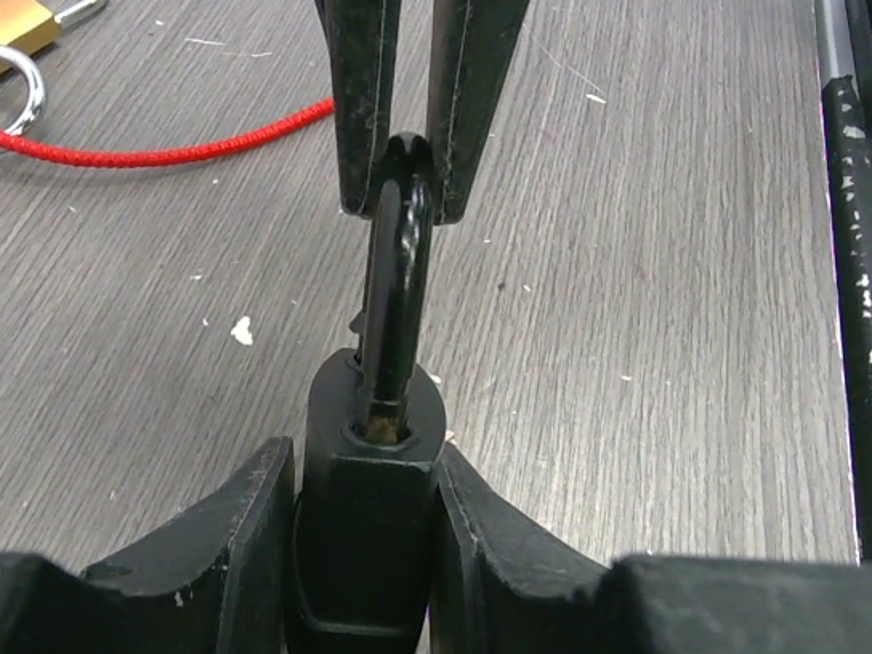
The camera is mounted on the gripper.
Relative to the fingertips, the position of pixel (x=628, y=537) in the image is lower.
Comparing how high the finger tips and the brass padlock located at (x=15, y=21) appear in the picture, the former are lower.
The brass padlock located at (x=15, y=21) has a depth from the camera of 24.9 centimetres.
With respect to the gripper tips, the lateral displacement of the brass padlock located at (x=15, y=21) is 13.8 centimetres left.
